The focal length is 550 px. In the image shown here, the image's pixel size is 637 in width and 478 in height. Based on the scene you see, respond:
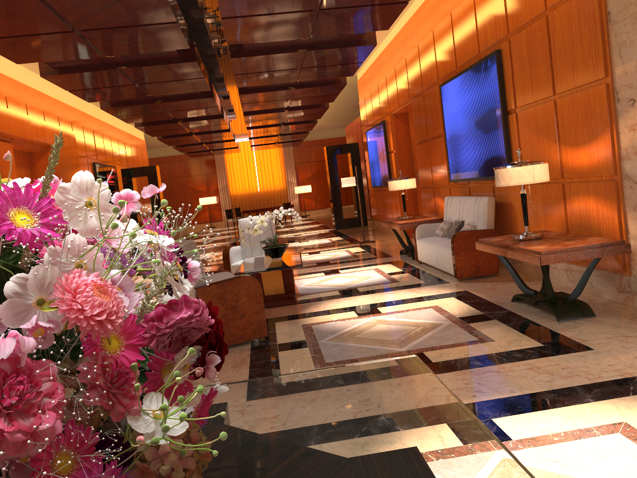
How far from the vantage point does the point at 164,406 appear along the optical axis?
0.64 meters

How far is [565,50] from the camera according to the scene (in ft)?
16.3

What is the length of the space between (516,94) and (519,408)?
4021mm

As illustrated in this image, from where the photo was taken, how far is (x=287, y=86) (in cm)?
1091

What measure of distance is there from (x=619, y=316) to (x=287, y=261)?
133 inches

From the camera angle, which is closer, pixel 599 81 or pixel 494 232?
pixel 599 81

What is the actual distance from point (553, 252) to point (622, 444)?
6.30 ft

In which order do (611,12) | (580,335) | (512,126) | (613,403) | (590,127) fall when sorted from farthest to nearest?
(512,126)
(590,127)
(611,12)
(580,335)
(613,403)

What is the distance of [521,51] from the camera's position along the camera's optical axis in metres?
5.76

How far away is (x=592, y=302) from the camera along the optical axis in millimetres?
4826

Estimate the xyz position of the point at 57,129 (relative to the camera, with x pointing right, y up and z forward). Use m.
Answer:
(-5.25, 1.77, 11.09)

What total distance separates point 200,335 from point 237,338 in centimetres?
405

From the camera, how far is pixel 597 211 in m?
4.79

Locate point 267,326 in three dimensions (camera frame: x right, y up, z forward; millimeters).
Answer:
(-493, -1065, 5361)

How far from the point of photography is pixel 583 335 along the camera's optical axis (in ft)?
12.9

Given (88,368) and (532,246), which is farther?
(532,246)

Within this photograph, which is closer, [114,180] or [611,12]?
[611,12]

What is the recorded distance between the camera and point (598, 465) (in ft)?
7.46

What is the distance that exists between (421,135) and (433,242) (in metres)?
2.83

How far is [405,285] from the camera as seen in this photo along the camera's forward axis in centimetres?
656

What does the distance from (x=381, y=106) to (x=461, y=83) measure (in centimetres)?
492

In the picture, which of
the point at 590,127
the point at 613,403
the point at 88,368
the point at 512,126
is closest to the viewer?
the point at 88,368

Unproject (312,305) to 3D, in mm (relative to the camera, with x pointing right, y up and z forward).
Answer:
(-65, -980, 6073)
